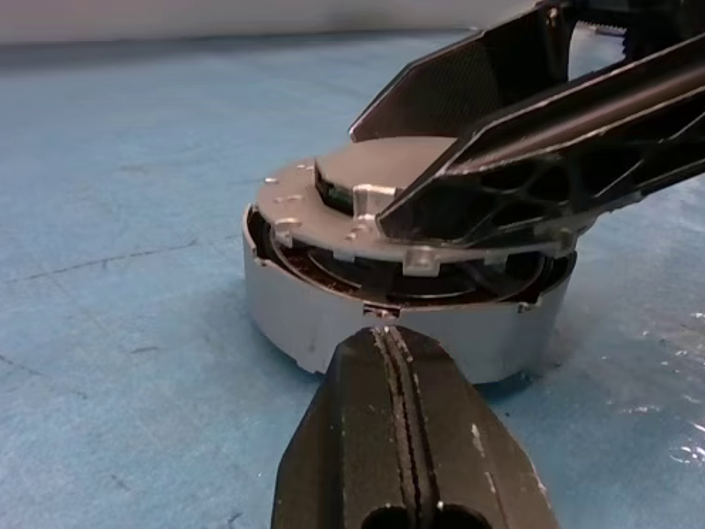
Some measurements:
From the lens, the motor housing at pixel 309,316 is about 131 millimetres away.
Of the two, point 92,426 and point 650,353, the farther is point 650,353.
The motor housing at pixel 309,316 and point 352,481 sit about 73 millimetres from each other.
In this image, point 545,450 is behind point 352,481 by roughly 72 millimetres.
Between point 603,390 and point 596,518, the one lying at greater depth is point 603,390.
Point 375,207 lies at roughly 135 millimetres from the camera.
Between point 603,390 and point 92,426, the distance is 132 millimetres.
